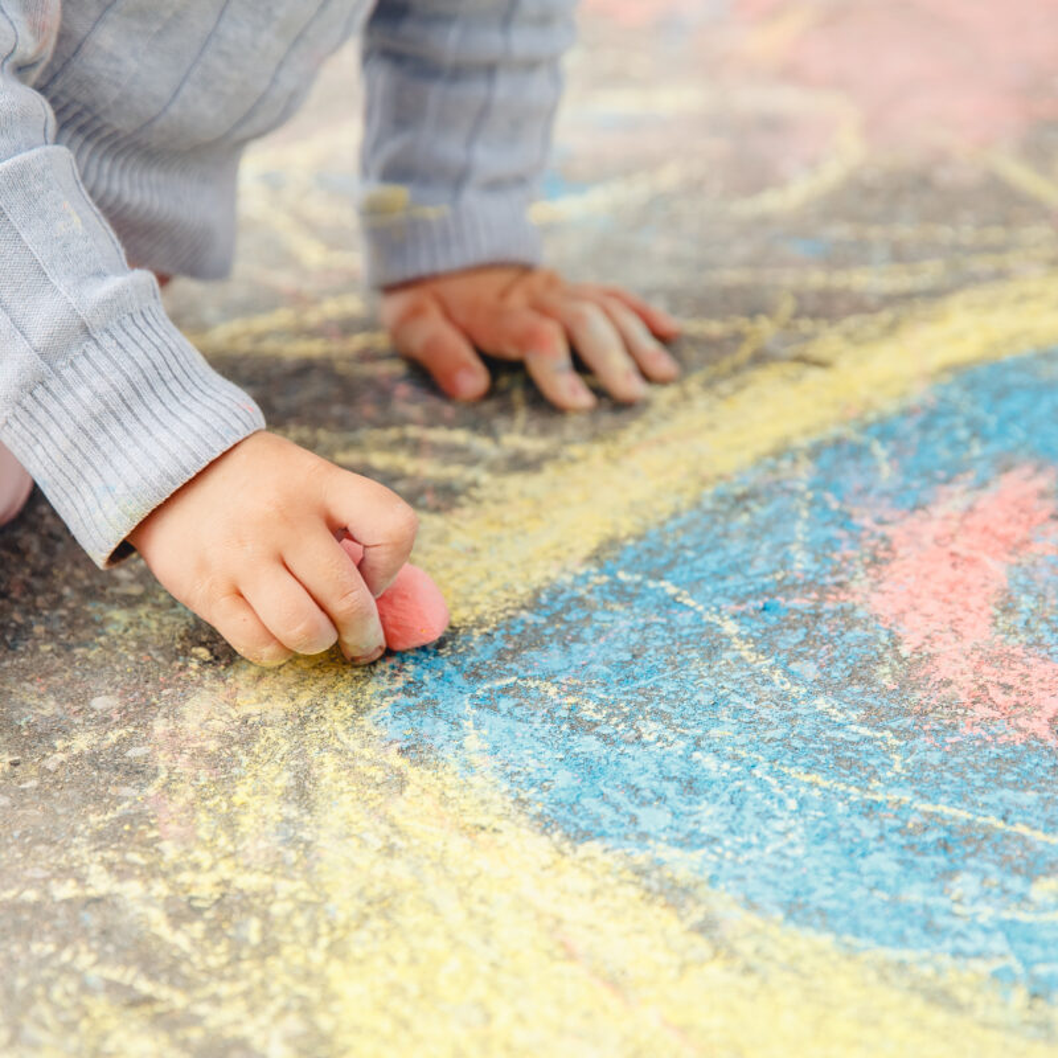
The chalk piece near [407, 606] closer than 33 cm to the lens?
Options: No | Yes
No
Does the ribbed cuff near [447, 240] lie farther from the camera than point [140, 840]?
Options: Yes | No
Yes
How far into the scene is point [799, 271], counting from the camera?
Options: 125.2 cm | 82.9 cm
82.9 cm
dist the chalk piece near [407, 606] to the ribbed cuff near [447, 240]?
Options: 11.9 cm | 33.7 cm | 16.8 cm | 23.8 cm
23.8 cm
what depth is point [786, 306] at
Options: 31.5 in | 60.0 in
31.5 in
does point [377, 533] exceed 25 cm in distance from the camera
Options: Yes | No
Yes
